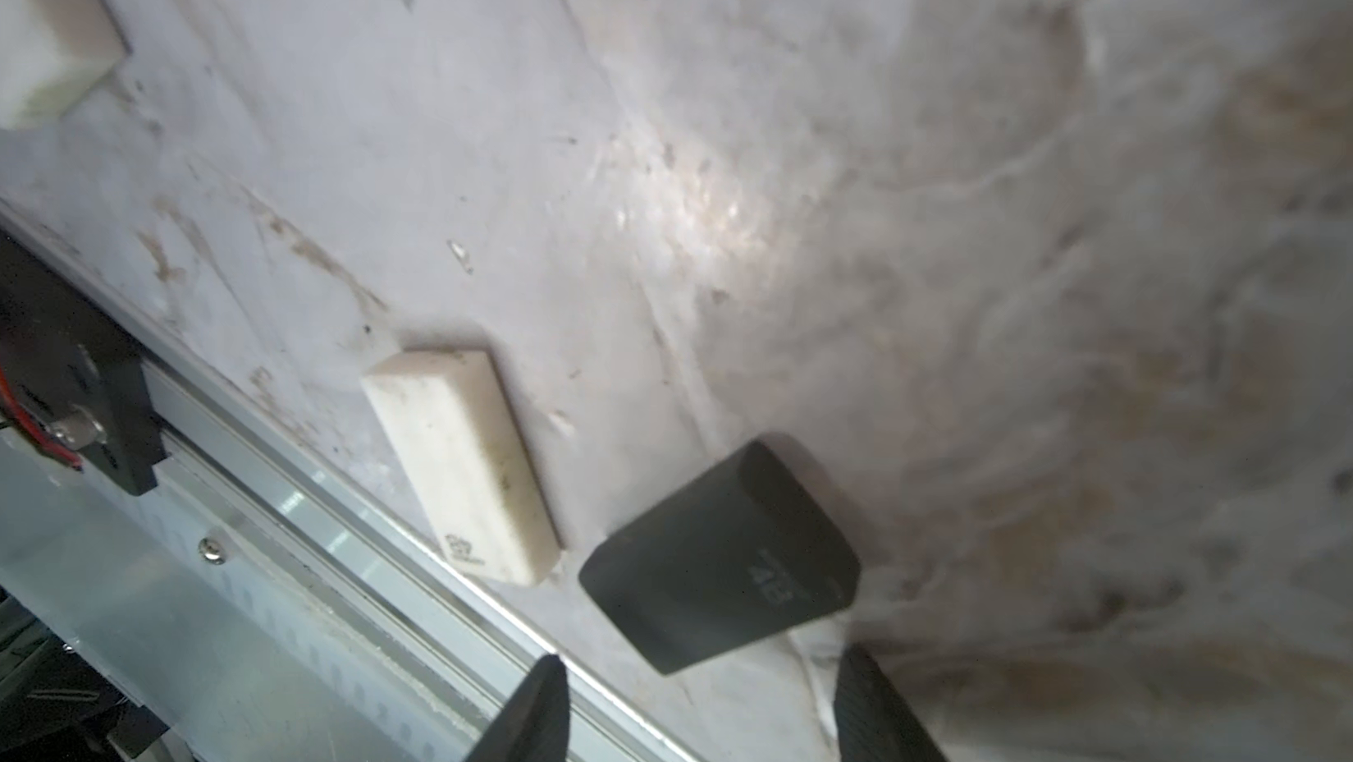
The distance separating the black eraser located at (735, 562) and the white eraser located at (434, 394) is roughly 56 millimetres.
The actual length of the white eraser located at (434, 394) is close to 46 millimetres.
The camera is separated from the white eraser located at (434, 394) by 94 millimetres.
In this image, the depth of the black eraser located at (735, 562) is roughly 82 millimetres.
